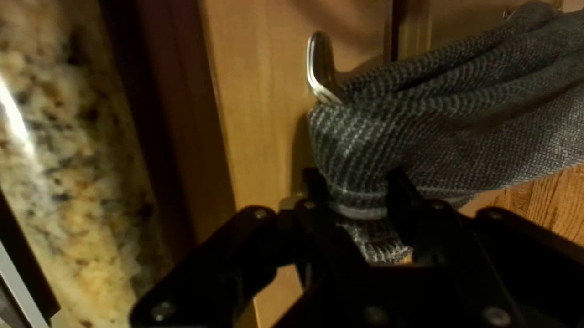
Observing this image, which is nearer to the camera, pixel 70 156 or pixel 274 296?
pixel 70 156

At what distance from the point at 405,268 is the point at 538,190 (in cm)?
94.6

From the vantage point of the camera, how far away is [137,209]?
0.322 ft

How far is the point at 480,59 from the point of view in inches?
7.06

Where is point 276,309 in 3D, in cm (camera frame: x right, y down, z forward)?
(-0.9, 7.7, 17.9)

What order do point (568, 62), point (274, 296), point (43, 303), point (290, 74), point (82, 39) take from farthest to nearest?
point (43, 303) > point (568, 62) > point (274, 296) > point (290, 74) > point (82, 39)

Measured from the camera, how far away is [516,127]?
19.0cm

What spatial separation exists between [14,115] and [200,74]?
5.9 centimetres

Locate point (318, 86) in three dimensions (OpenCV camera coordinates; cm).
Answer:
(1.1, -3.6, 15.6)

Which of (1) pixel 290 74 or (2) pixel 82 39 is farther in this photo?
(1) pixel 290 74

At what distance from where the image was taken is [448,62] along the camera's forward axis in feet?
0.580

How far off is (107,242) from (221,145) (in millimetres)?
56

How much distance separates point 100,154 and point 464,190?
172 mm

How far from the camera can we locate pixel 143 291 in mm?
104

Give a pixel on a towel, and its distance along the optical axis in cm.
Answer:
(447,119), 15.5 cm

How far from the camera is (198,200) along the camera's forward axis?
0.138 metres

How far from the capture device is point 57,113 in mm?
77

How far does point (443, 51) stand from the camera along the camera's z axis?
18.2cm
